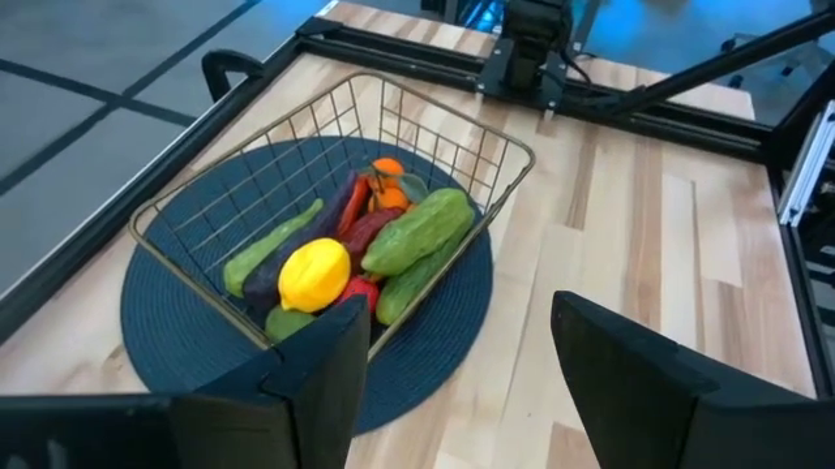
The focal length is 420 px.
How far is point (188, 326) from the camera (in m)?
0.402
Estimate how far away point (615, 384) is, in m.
0.076
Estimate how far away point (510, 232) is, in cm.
49.7
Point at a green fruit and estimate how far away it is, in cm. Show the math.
Position in the image: (412, 236)
Edges: (403, 215), (430, 253)
Size in the image = √((430 - 403)² + (253 - 215)²) = 47 px
True size ≈ 4.3 cm
Distance from the camera = focal length · true size / size in the image = 420 · 4.3 / 47 = 38.4 cm
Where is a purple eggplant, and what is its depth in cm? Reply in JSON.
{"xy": [262, 279], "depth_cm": 38.2}
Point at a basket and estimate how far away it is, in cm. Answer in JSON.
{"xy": [369, 116], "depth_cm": 61.2}
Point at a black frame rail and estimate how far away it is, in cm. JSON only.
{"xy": [636, 111], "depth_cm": 61.7}
